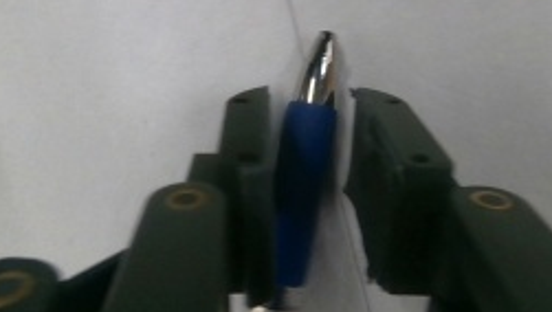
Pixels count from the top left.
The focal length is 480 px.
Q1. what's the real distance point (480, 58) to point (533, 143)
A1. 2 centimetres

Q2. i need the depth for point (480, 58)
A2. 11 centimetres

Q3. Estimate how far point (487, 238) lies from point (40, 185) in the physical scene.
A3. 10 centimetres

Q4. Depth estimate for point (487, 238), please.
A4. 6 centimetres

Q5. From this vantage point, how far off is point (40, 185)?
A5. 11 centimetres

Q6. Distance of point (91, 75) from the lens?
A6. 11 centimetres

